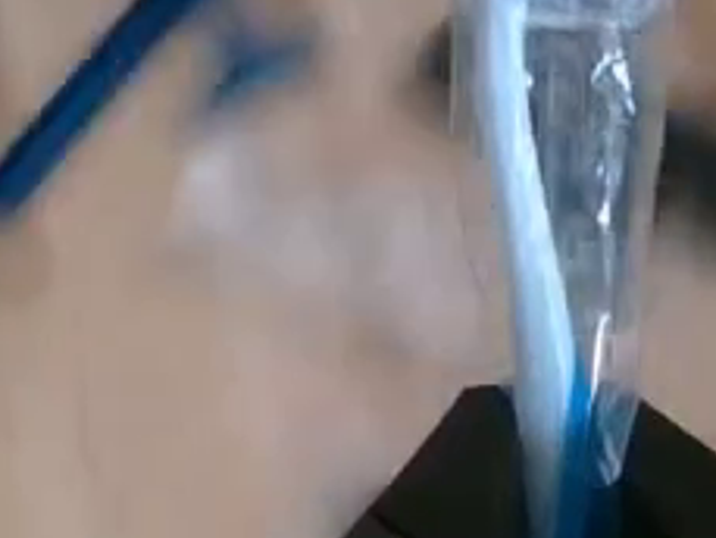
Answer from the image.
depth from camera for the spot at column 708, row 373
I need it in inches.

Roughly 9 inches from the viewpoint.

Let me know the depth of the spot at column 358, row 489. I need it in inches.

Close to 10 inches.

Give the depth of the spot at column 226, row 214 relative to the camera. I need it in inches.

Its depth is about 11 inches.

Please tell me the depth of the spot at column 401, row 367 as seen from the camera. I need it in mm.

It's roughly 252 millimetres from the lens.

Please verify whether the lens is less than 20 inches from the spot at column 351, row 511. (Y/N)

Y

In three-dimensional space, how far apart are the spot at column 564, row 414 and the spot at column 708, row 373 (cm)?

That's roughly 15 centimetres.

